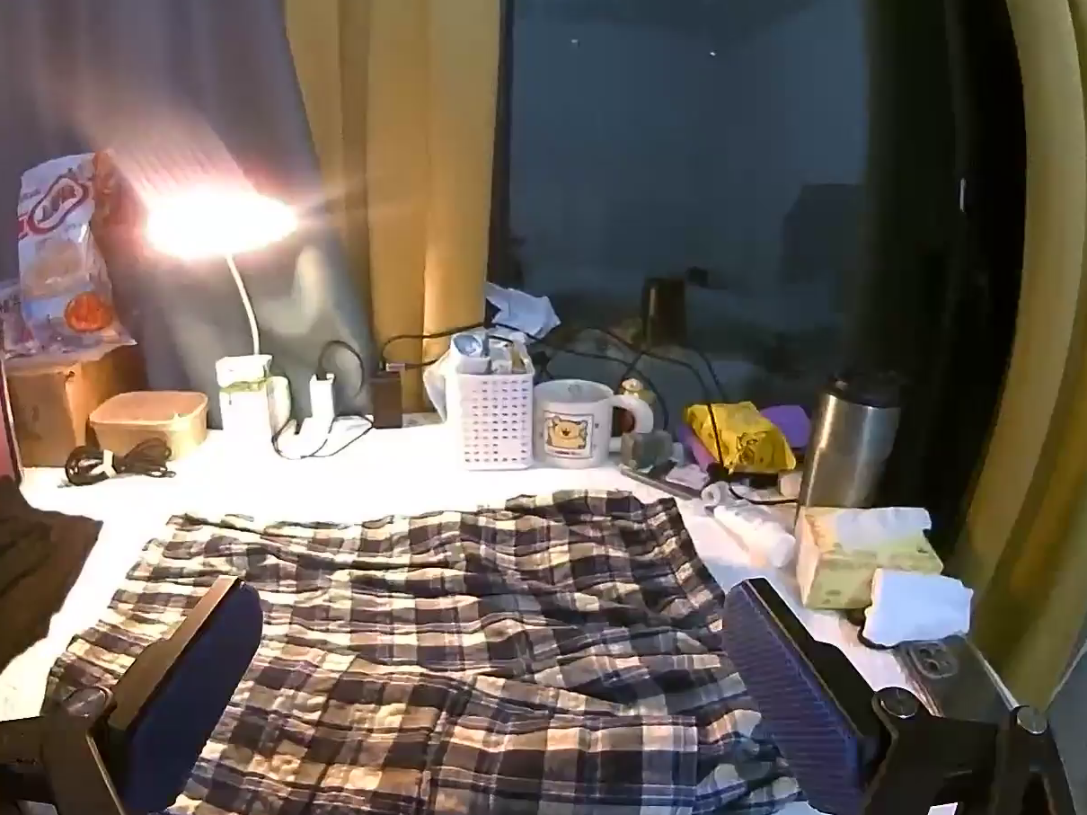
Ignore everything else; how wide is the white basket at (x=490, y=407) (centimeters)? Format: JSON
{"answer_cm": 9.0}
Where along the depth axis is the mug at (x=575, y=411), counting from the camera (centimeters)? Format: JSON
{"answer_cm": 61.4}
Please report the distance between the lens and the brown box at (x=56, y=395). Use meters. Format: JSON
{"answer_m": 0.536}
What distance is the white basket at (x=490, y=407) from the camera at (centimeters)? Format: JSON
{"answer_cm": 60.7}
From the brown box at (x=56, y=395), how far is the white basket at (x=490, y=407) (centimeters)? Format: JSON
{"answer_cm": 54.8}
